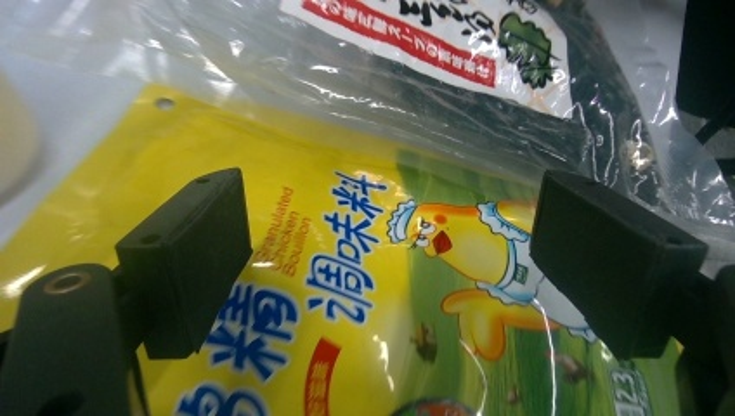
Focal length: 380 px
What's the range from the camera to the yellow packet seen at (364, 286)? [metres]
0.112 metres

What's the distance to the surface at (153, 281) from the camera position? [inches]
2.6 inches

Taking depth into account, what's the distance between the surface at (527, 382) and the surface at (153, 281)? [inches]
3.8 inches

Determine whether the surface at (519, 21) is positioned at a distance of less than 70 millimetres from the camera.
nope

